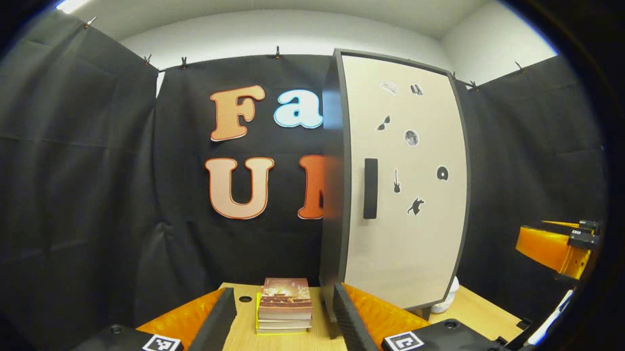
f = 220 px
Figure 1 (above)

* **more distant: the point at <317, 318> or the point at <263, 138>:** the point at <263, 138>
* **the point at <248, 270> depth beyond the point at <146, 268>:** 249 mm
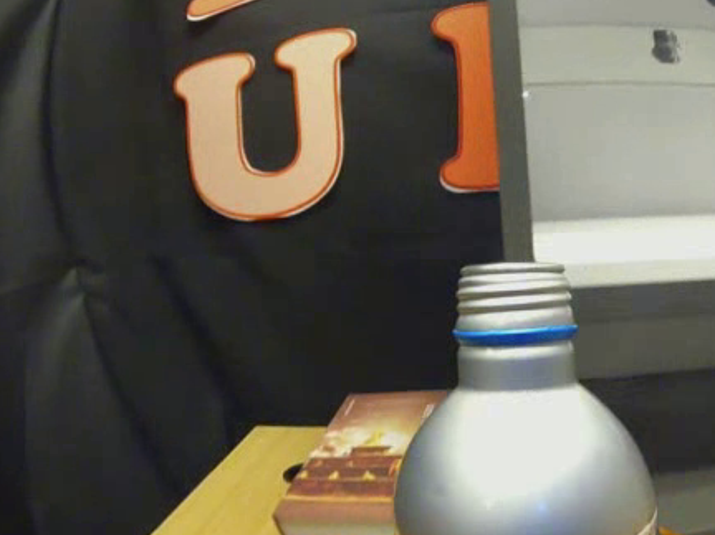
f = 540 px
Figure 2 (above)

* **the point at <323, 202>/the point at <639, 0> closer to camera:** the point at <639, 0>
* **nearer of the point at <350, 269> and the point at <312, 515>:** the point at <312, 515>
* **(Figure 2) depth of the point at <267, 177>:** 800 mm
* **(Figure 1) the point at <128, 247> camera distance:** 592 mm
